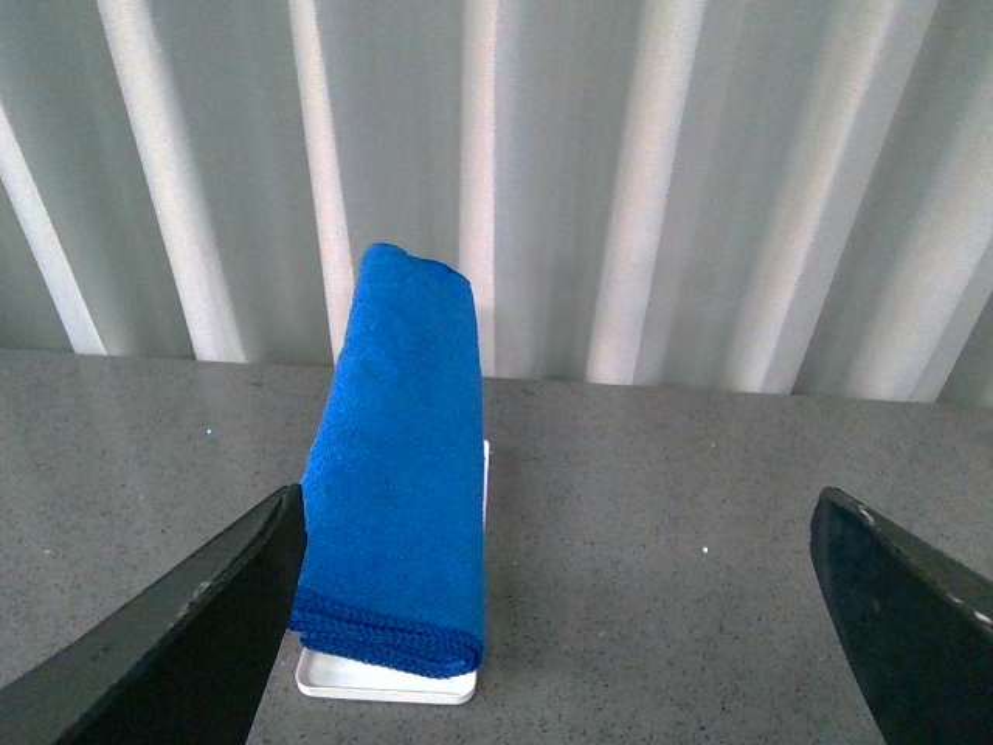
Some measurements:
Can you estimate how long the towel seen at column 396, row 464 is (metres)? ~0.331 metres
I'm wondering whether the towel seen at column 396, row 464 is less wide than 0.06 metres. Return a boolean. false
